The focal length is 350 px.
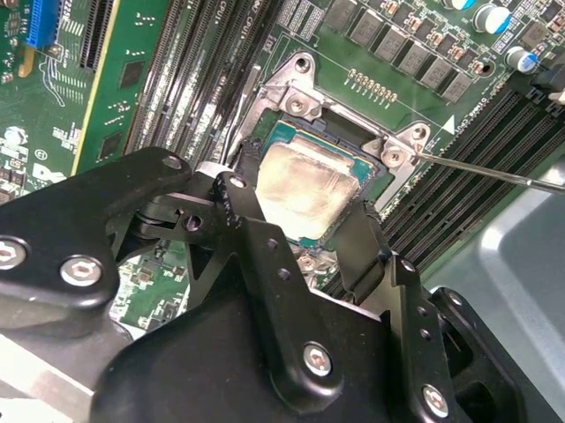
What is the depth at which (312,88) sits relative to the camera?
133 mm

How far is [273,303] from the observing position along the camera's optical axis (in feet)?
0.227

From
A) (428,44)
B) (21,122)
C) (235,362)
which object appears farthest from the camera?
(21,122)

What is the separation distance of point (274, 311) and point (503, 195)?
0.142 m

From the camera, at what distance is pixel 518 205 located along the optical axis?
16.4 cm

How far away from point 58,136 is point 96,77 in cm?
6.3

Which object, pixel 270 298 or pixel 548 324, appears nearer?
pixel 270 298

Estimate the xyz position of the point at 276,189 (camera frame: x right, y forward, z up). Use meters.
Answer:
(-0.002, 0.149, 0.009)

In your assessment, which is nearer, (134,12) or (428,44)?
(134,12)

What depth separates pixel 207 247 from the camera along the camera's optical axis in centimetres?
10.9

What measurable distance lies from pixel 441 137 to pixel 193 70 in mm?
103

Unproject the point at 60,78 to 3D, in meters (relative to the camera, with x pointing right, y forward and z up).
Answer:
(-0.085, 0.134, 0.051)

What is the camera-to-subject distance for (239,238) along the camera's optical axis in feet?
0.291

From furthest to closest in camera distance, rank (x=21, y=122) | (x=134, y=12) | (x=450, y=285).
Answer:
(x=450, y=285) > (x=21, y=122) > (x=134, y=12)

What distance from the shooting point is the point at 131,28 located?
0.102m

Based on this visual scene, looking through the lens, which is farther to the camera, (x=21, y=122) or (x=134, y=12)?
(x=21, y=122)

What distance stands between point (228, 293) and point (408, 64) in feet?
0.341

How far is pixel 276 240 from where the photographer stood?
0.293 ft

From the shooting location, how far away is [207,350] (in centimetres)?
6.1

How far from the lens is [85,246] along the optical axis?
0.064m

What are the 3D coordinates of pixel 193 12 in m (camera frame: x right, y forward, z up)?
(-0.030, 0.120, 0.068)

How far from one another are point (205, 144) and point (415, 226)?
4.20 inches

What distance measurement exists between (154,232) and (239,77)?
0.069 meters
